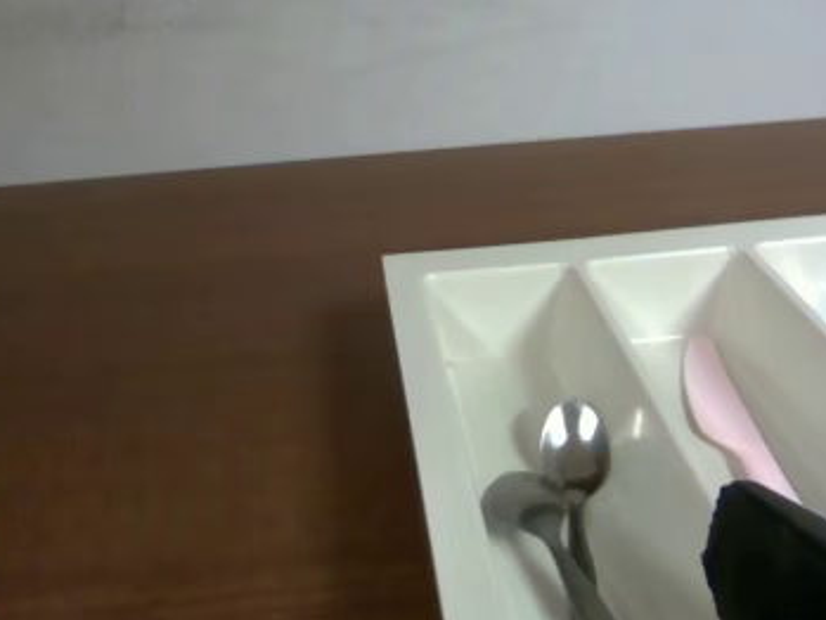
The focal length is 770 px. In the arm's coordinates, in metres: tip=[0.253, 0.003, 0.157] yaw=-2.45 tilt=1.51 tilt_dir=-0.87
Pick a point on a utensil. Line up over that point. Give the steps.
Utensil: pixel (524, 502)
Spot straight below the gripper: below the picture
Gap right in the picture ≈ 0.057 m
Gap up in the picture ≈ 0.149 m
Picture right, in the arm's axes = (cos(yaw), sin(yaw)) = (cos(-2.45), sin(-2.45)) = (-0.770, -0.638)
Picture up, in the arm's axes = (-sin(yaw), cos(yaw)) = (0.638, -0.770)
Move = gap right × picture right + gap up × picture up = 0.057 × (-0.770, -0.638) + 0.149 × (0.638, -0.770) = (0.051, -0.151) m
New position = tip + move = (0.253, 0.003) + (0.051, -0.151) = (0.304, -0.148) m
Length of the move = √(0.051² + (-0.151)²) = 0.159 m
Lined up before the move (within 0.02 m)? 0.159 ≥ 0.02, so no
